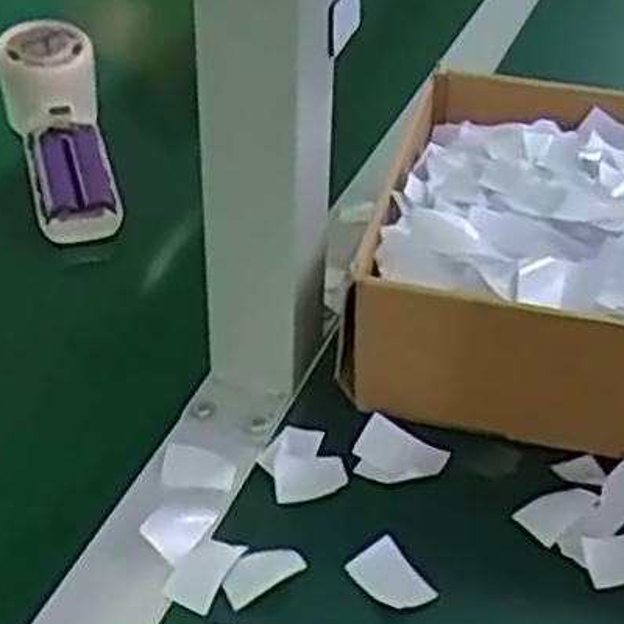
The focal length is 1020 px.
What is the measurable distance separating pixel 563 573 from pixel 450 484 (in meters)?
0.06

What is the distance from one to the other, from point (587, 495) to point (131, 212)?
0.29m

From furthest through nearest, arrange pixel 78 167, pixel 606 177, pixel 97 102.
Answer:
pixel 97 102
pixel 78 167
pixel 606 177

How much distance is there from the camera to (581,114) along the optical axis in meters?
0.55

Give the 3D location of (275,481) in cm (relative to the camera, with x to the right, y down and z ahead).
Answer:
(-1.5, 6.8, 41.3)

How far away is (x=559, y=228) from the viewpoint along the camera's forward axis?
1.408 feet

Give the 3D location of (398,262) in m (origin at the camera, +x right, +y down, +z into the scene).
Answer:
(0.037, -0.021, 0.427)

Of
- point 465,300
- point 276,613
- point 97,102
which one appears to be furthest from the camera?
point 97,102

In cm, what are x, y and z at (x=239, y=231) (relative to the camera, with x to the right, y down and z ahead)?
(-2.9, -3.2, 41.0)

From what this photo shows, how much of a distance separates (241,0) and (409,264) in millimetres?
135

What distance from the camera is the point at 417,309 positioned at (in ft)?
1.33

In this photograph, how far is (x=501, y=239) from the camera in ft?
1.40

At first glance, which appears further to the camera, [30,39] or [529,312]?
[30,39]

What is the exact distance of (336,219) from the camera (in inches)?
22.50

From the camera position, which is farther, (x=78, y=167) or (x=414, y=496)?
(x=78, y=167)

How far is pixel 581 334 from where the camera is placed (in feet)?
1.29

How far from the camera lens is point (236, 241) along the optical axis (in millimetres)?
414

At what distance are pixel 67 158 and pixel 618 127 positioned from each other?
30.3 centimetres

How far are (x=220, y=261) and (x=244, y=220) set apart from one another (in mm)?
24

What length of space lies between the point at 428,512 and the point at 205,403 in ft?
0.36

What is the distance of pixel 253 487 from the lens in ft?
1.34

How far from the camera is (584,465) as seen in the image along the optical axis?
1.375 feet

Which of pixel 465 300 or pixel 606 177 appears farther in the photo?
pixel 606 177
